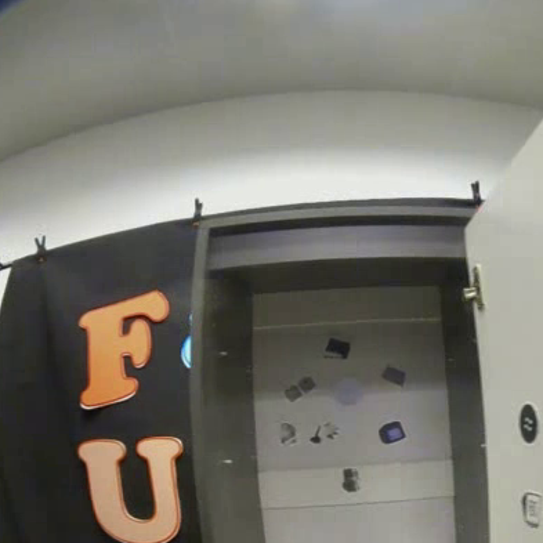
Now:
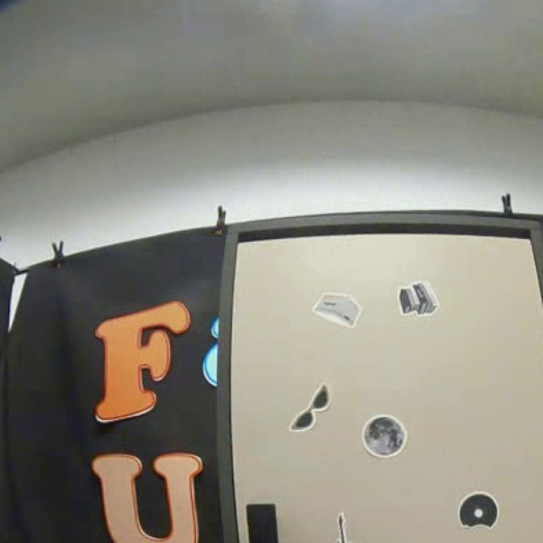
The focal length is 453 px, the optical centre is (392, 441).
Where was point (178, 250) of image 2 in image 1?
[158, 242]
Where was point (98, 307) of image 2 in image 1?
[81, 298]
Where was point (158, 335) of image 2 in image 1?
[138, 323]
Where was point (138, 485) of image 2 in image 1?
[122, 469]
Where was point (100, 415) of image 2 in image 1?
[84, 402]
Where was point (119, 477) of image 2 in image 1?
[104, 462]
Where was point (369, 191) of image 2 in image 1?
[352, 176]
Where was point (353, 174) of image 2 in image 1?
[335, 160]
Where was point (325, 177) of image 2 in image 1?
[307, 164]
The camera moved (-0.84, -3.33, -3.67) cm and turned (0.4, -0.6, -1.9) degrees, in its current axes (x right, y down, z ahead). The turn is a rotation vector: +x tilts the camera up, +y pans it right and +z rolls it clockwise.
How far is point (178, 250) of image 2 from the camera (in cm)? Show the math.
Same point in image 1: (158, 242)
Lens distortion: too large to triangulate
Depth by eye ≈ 86.6 cm
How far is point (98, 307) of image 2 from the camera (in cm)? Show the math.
Same point in image 1: (81, 298)
Lens distortion: too large to triangulate
Depth by eye ≈ 82.8 cm
